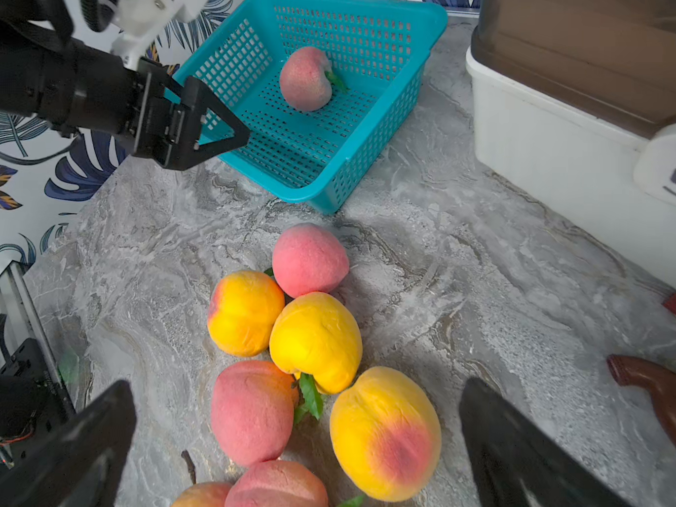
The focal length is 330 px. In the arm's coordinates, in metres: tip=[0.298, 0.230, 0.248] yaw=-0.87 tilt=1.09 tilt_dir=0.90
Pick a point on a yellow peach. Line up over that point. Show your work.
Yellow peach: at (382, 424)
Spot straight below the gripper: (388, 429)
Error right in the image ≈ -0.003 m
Error up in the image ≈ 0.003 m
Image right, in the arm's axes = (cos(yaw), sin(yaw)) = (cos(-0.87), sin(-0.87)) = (0.645, -0.764)
Image up, in the arm's axes = (-sin(yaw), cos(yaw)) = (0.764, 0.645)
Move = error right × image right + error up × image up = -0.003 × (0.645, -0.764) + 0.003 × (0.764, 0.645) = (0.000, 0.004) m
Target = tip + move = (0.298, 0.230) + (0.000, 0.004) = (0.298, 0.234) m
Length of the move = √(0.000² + 0.004²) = 0.004 m
Lined up to begin with (within 0.02 m)? 0.004 < 0.02, so yes
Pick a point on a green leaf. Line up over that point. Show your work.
Green leaf: at (307, 381)
Spot straight below the gripper: (388, 429)
Error right in the image ≈ -0.064 m
Error up in the image ≈ 0.032 m
Image right, in the arm's axes = (cos(yaw), sin(yaw)) = (cos(-0.87), sin(-0.87)) = (0.645, -0.764)
Image up, in the arm's axes = (-sin(yaw), cos(yaw)) = (0.764, 0.645)
Move = error right × image right + error up × image up = -0.064 × (0.645, -0.764) + 0.032 × (0.764, 0.645) = (-0.017, 0.070) m
Target = tip + move = (0.298, 0.230) + (-0.017, 0.070) = (0.281, 0.300) m
Length of the move = √((-0.017)² + 0.070²) = 0.072 m
Lined up to begin with (within 0.02 m)? 0.072 ≥ 0.02, so no
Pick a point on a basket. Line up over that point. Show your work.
Basket: at (307, 155)
Spot straight below the gripper: (388, 429)
Error right in the image ≈ -0.080 m
Error up in the image ≈ 0.310 m
Image right, in the arm's axes = (cos(yaw), sin(yaw)) = (cos(-0.87), sin(-0.87)) = (0.645, -0.764)
Image up, in the arm's axes = (-sin(yaw), cos(yaw)) = (0.764, 0.645)
Move = error right × image right + error up × image up = -0.080 × (0.645, -0.764) + 0.310 × (0.764, 0.645) = (0.185, 0.261) m
Target = tip + move = (0.298, 0.230) + (0.185, 0.261) = (0.483, 0.491) m
Length of the move = √(0.185² + 0.261²) = 0.320 m
Lined up to begin with (within 0.02 m)? 0.320 ≥ 0.02, so no
